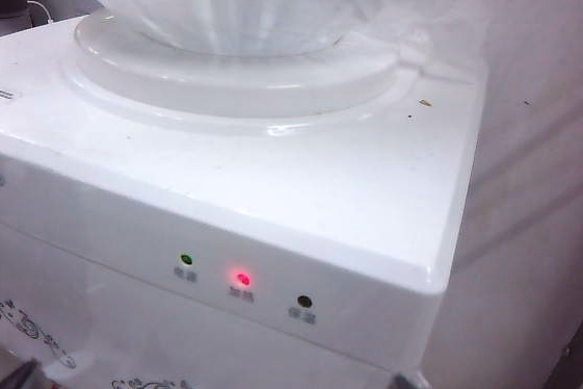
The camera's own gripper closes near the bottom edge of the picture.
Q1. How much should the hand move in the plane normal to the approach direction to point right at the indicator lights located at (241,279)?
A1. The gripper should go 0.2 cm to the right and 3.7 cm down.

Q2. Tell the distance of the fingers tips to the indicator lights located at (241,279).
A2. It measures 7.7 cm.

